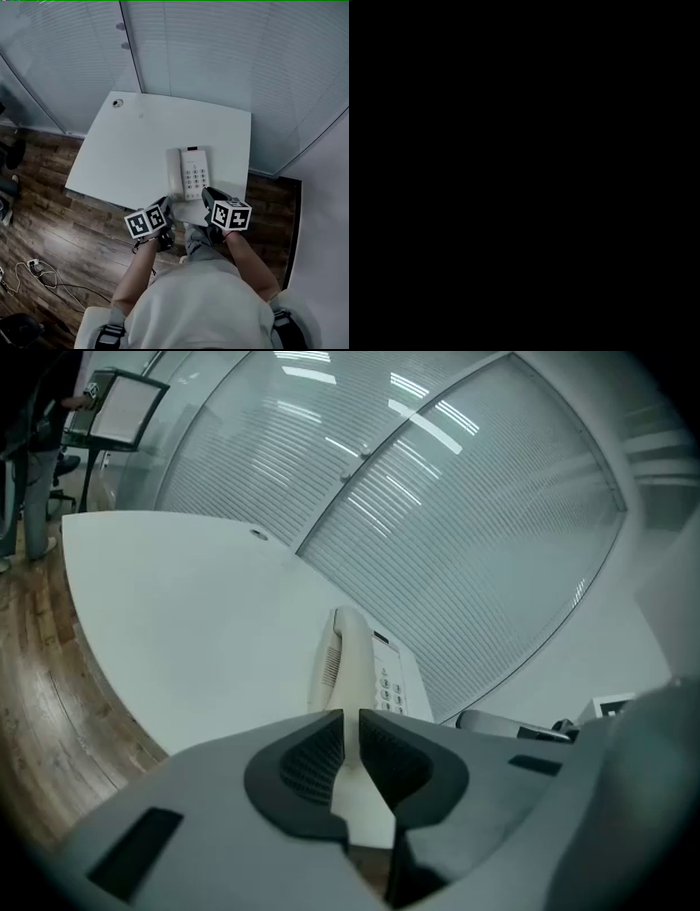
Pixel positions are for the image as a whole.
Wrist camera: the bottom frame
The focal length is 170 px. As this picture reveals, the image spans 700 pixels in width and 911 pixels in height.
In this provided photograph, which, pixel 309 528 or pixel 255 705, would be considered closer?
pixel 255 705

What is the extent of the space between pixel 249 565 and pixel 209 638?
23.6 centimetres

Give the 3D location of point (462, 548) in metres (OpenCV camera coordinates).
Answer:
(0.392, -0.290, 0.501)

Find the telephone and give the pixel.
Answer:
[358,667]

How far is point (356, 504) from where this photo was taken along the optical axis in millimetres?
507

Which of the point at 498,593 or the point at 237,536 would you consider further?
the point at 498,593

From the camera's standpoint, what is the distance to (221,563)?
26.9cm

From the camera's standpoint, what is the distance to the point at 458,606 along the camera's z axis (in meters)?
0.581

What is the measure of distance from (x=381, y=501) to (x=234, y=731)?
0.674m

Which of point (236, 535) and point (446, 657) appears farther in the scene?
point (446, 657)

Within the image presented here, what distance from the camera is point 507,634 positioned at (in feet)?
1.902

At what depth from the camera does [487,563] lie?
501 millimetres

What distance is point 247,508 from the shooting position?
21.06 inches

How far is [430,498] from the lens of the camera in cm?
45.8

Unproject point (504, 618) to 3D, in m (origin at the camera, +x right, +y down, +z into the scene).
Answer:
(0.635, -0.048, 0.559)

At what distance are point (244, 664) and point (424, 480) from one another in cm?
70.7

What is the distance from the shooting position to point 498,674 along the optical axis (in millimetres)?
653

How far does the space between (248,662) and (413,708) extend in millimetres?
339
